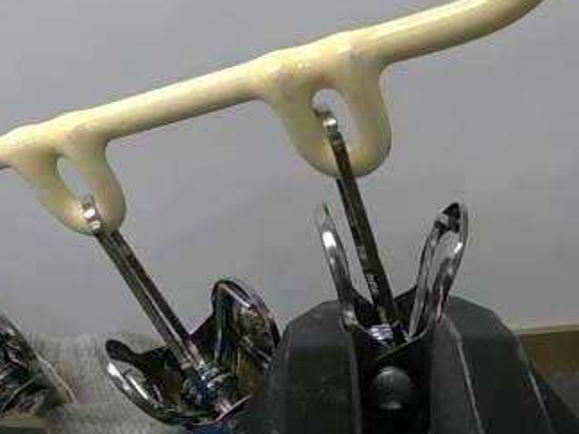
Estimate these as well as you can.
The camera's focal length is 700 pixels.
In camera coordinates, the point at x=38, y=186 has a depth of 5.6 inches.
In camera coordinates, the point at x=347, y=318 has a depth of 3.5 inches.
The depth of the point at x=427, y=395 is 3.5 inches.
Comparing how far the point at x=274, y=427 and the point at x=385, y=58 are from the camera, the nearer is the point at x=274, y=427.
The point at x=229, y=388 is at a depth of 4.9 inches.
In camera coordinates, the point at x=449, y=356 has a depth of 3.2 inches.
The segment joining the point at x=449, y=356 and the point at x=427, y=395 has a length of 0.4 inches.
